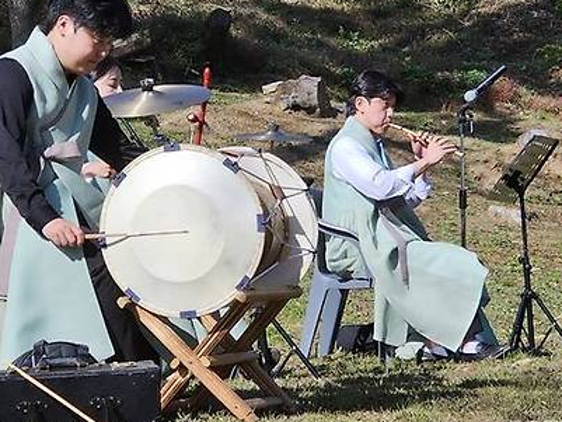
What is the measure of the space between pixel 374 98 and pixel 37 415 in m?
5.29

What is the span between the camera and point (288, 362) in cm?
1674

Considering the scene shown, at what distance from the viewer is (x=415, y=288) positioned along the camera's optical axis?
54.4 feet

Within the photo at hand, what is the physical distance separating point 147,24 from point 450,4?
14.6 meters

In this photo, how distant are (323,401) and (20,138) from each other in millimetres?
2397

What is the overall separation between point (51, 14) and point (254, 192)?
3.23 feet

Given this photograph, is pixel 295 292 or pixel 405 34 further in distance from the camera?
pixel 405 34

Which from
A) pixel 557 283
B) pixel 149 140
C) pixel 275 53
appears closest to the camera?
pixel 557 283

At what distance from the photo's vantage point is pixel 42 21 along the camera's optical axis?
38.2 feet

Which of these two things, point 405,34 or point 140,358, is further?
point 405,34

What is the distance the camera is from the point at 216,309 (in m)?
11.4

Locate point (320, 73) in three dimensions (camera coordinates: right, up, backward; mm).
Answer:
(675, 2361, -54499)

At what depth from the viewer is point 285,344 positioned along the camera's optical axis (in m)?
18.5

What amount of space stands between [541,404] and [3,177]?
9.61 ft

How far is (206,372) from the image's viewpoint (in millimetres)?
11674

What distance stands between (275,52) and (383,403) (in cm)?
4233

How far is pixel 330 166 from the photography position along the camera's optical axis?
55.4 feet

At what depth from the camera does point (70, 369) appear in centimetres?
1110

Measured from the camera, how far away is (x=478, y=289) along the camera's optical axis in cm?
1647

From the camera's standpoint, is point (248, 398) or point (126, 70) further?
point (126, 70)

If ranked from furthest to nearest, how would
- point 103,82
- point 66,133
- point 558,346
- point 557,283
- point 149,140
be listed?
point 149,140, point 557,283, point 558,346, point 103,82, point 66,133

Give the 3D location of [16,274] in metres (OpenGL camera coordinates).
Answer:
(-0.95, -0.23, -11.31)

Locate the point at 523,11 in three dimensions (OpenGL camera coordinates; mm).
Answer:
(4933, 4050, -64549)
